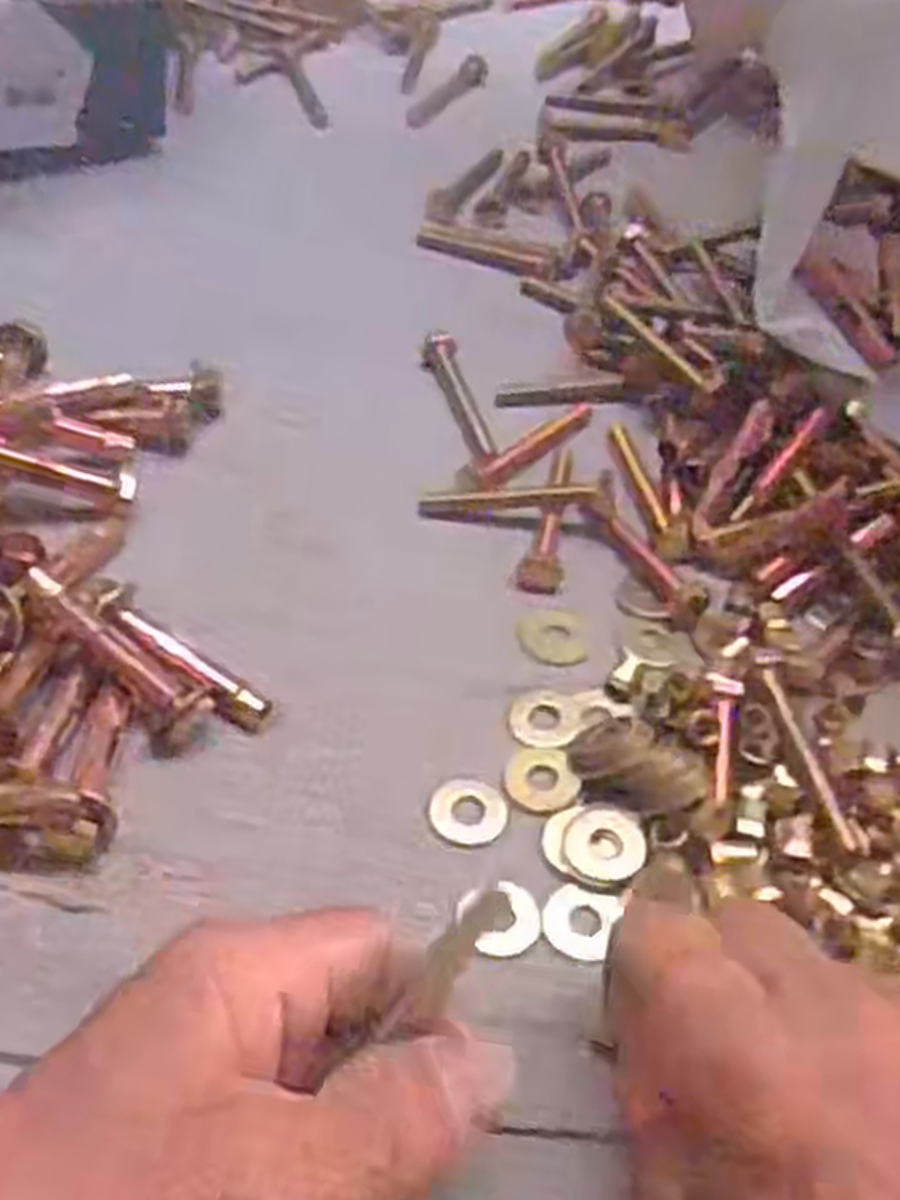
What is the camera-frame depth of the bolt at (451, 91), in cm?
58.7
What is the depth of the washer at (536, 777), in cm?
32.4
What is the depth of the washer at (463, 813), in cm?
31.6
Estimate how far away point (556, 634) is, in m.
0.362
